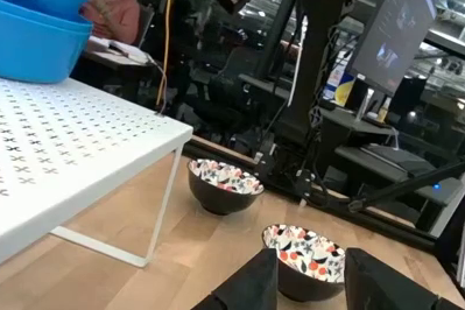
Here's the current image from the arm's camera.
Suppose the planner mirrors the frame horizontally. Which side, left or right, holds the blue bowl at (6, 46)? Right.
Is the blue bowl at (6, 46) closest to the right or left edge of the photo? Left.
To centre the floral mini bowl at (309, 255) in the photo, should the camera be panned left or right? Right.
